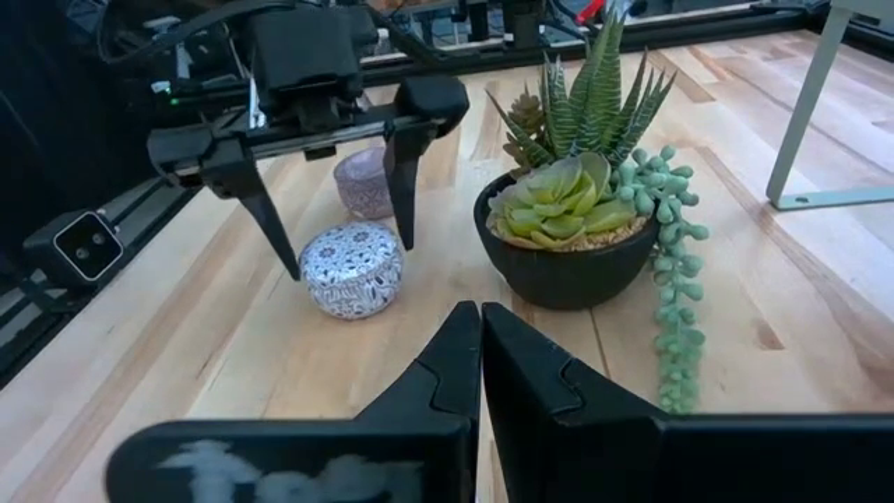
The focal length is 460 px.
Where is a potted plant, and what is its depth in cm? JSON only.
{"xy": [573, 222], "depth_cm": 21.7}
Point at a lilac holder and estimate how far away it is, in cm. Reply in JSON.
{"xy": [366, 185], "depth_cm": 35.2}
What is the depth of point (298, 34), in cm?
22.9
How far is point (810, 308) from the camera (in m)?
0.239
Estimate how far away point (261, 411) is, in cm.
24.0
